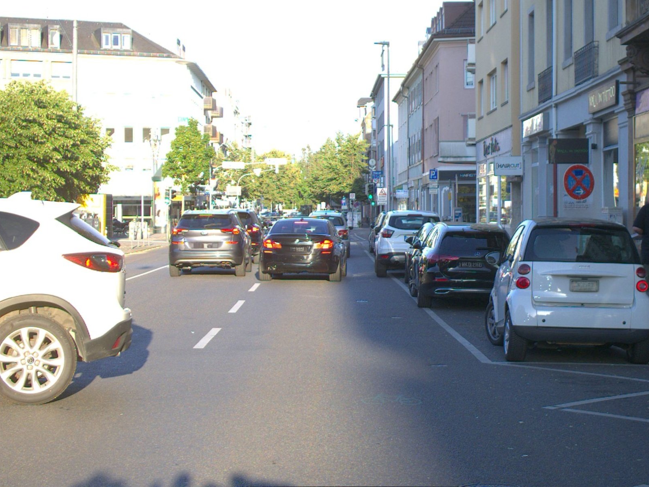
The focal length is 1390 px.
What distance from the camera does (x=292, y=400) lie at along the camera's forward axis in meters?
11.8

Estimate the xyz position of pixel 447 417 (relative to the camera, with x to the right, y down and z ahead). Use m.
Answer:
(0.96, 1.36, 10.90)

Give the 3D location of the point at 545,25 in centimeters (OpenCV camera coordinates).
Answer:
(684, -668, 4285)

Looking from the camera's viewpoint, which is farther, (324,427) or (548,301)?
(548,301)

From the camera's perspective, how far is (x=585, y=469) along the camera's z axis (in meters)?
8.70

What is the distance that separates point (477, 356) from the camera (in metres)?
15.9

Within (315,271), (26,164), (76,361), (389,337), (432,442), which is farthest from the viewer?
(26,164)

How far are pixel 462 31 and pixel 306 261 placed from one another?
47.6m

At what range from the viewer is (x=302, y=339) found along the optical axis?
17.9 metres

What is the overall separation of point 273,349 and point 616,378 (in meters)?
4.40

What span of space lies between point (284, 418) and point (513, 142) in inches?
1567

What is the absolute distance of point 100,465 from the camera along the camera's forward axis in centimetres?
866

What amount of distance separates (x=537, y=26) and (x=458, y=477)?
36623mm

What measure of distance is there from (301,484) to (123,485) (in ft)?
3.40

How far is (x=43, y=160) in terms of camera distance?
59210 mm

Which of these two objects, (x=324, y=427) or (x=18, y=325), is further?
(x=18, y=325)

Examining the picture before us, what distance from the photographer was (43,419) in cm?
1080

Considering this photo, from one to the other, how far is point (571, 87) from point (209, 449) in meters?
29.6

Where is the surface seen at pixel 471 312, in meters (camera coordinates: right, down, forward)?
(2.44, 1.14, 23.02)

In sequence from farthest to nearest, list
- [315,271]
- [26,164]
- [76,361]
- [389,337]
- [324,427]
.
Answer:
[26,164] → [315,271] → [389,337] → [76,361] → [324,427]

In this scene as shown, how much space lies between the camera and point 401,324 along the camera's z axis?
2038 centimetres

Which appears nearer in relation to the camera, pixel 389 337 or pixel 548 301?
pixel 548 301

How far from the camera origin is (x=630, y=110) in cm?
2946
